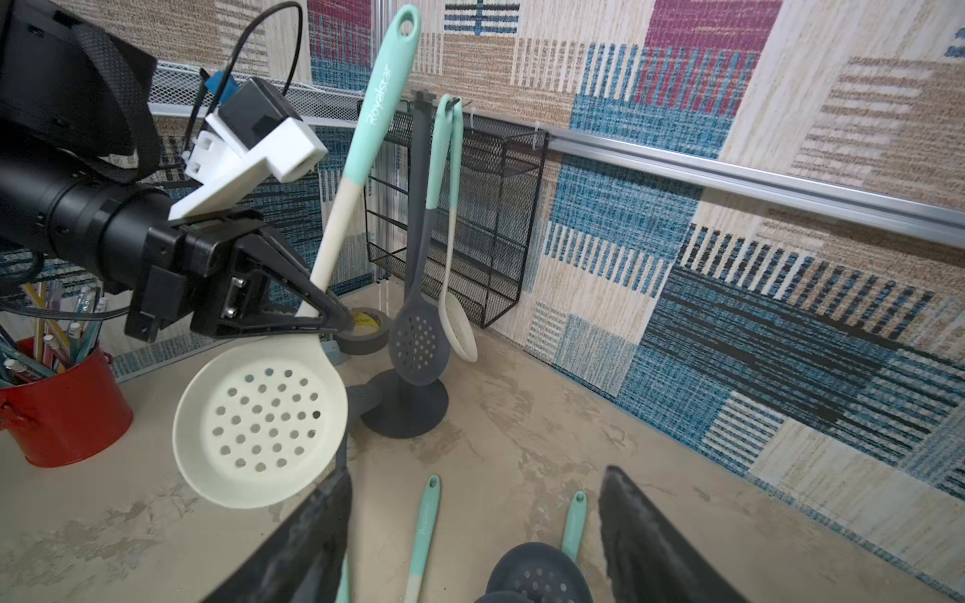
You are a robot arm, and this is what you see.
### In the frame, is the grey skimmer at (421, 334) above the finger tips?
Yes.

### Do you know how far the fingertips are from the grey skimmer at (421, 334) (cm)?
Approx. 37.6 cm.

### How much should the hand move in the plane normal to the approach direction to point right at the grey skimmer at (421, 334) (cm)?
Left: 7.9 cm, down: 16.0 cm.

